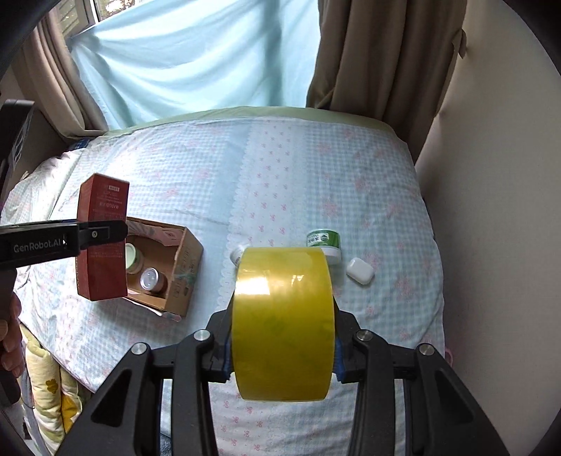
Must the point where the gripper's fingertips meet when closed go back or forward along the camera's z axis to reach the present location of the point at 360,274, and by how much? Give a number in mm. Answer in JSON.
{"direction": "forward", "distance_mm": 286}

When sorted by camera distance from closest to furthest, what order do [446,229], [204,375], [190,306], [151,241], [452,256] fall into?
1. [204,375]
2. [190,306]
3. [151,241]
4. [452,256]
5. [446,229]

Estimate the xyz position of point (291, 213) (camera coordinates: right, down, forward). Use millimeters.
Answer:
(23, -61, 499)

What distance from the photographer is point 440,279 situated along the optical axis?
1.321 ft

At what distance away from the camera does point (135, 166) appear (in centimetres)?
60.8

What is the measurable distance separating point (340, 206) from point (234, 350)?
470 mm

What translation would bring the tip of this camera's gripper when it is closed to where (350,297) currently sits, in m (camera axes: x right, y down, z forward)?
(0.140, 0.082, 0.283)

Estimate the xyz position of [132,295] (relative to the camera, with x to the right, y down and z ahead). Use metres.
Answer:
(-0.294, 0.110, 0.340)

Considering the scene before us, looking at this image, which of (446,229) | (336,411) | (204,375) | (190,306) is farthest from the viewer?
(446,229)

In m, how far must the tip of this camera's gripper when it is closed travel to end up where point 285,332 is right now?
0.052

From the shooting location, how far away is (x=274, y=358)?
0.248 ft

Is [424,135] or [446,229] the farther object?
[424,135]

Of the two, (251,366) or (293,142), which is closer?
(251,366)

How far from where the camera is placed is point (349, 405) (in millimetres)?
308

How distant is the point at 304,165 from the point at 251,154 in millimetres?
157

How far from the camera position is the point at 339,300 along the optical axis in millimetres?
413

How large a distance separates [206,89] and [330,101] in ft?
1.961

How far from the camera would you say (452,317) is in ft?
1.547

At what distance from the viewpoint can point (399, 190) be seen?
517 mm

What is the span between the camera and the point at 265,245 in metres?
0.471

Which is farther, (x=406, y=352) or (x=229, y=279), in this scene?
(x=229, y=279)

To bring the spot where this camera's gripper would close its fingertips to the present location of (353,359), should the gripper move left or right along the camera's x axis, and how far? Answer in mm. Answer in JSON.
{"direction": "right", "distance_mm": 25}

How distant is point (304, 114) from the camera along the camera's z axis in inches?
25.91

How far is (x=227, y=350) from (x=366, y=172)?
583 mm

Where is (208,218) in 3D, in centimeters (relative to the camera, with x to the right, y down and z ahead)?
(-17.7, -5.2, 50.3)

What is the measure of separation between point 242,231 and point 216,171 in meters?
0.210

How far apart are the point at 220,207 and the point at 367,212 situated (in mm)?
361
